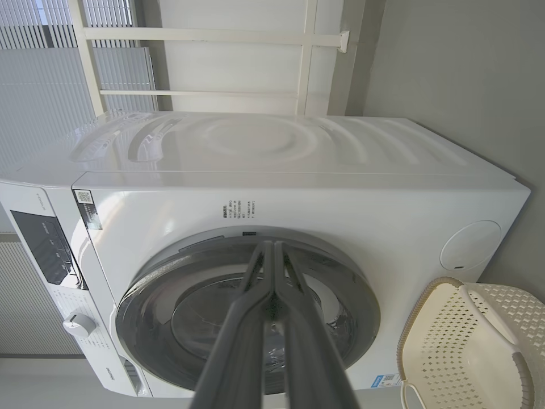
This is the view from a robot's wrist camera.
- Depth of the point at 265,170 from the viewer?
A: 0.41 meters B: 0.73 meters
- A
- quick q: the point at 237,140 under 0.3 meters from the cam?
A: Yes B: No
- B
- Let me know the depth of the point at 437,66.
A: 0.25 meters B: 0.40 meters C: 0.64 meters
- C
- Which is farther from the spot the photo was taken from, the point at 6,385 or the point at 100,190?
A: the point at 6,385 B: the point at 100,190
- A
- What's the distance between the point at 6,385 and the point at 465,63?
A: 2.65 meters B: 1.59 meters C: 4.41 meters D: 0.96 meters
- A
